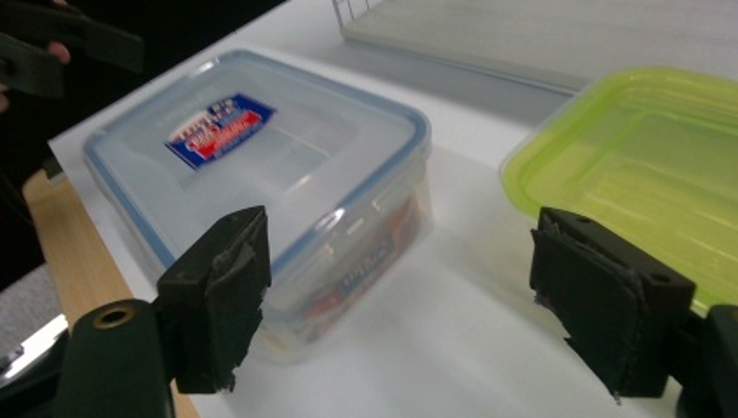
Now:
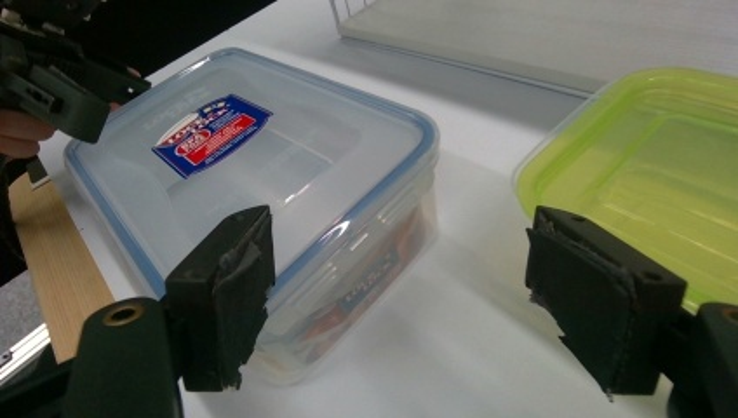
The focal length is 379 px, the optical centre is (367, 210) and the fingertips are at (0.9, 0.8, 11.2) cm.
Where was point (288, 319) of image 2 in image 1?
[289, 295]
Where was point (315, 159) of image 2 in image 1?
[314, 153]
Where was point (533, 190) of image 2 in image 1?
[518, 182]
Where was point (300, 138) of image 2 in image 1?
[300, 134]
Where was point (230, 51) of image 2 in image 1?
[237, 53]
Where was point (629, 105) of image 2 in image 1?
[611, 102]
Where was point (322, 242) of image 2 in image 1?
[320, 228]
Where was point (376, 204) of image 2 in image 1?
[371, 193]
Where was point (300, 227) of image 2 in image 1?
[298, 215]
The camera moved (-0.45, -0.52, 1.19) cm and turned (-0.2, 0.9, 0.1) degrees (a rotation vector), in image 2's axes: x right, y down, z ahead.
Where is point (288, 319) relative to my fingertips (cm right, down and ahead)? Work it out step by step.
Same point in image 1: (289, 295)
Lens distortion: small
With the camera's turn undone = (289, 295) rotated by (0.2, -0.9, -0.1) degrees = (283, 294)
Disparity in y = 294 - 319 = -25 px
Pixels from centre = 294 - 210 = 84 px
Depth = (focal length · move down - pixels from centre · move ahead) / disparity = (379 · (-0.52) - 84 · 1.19) / (-25) = (-197.08 - 99.96) / (-25) = -297.04 / (-25) = 11.9 cm
Right of the camera = (x - centre x) · depth / focal length = (288 - 367) · 11.9 / 379 = -2.5 cm
Down from the camera = (y - centre y) · depth / focal length = (319 - 210) · 11.9 / 379 = 3.4 cm
Offset = (right, down, depth) - fingertips = (-2.5, 3.4, 11.9) - (0.9, 0.8, 11.2) = (-3.4, 2.6, 0.7) cm
Would closing now pinch that exact spot? no
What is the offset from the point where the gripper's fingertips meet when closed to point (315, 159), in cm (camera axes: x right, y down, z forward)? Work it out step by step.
Same point in image 1: (314, 153)
Lens distortion: small
With the camera's turn undone = (314, 153) rotated by (0.2, -0.9, -0.1) degrees = (308, 152)
Disparity in x = 308 - 315 = -7 px, too small to triangulate
Estimated depth ≈ 15.9 cm
Right of the camera = (x - centre x) · depth / focal length = (315 - 367) · 15.9 / 379 = -2.2 cm
Down from the camera = (y - centre y) · depth / focal length = (159 - 210) · 15.9 / 379 = -2.1 cm
Offset = (right, down, depth) - fingertips = (-2.2, -2.1, 15.9) - (0.9, 0.8, 11.2) = (-3.1, -2.9, 4.7) cm
Would closing now pinch that exact spot? no
